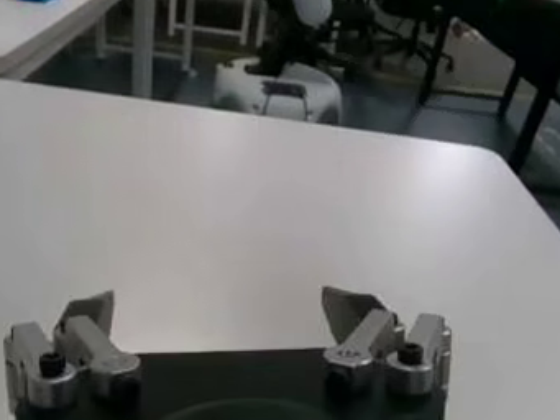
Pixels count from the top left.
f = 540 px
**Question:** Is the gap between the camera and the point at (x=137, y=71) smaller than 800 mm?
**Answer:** nope

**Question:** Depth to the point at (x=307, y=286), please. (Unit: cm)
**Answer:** ~36.0 cm

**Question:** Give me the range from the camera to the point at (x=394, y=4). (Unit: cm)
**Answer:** ~372.9 cm

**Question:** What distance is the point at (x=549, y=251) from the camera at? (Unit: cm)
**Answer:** ~45.1 cm

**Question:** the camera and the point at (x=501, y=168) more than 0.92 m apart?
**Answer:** nope

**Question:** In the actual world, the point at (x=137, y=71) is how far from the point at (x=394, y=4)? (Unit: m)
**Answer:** ~2.487 m

